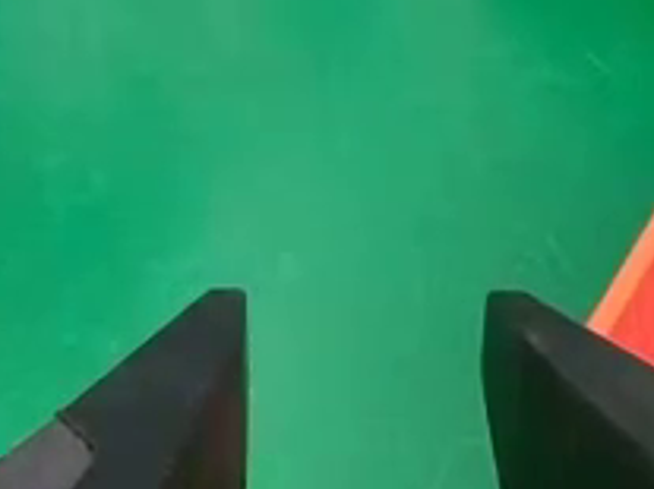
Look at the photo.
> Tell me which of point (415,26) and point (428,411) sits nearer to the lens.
Point (428,411).
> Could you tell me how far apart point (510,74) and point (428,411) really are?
123 millimeters.
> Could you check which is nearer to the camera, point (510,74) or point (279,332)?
Point (279,332).
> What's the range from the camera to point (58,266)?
308 millimeters.
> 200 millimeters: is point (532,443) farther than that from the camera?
No.
